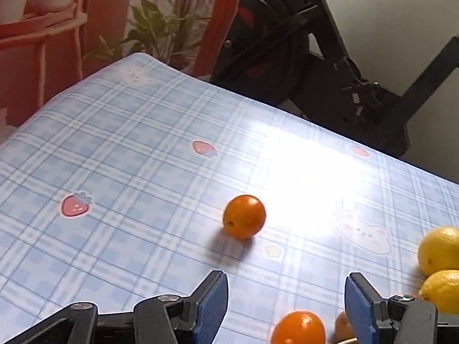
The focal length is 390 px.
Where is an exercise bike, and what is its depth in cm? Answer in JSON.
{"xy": [322, 24], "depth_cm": 107.9}
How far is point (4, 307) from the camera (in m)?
0.20
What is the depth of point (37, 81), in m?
0.69
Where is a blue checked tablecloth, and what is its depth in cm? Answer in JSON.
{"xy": [109, 198], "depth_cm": 31.4}
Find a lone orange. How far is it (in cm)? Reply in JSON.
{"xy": [244, 215], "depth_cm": 31.4}
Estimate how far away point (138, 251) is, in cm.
28.5
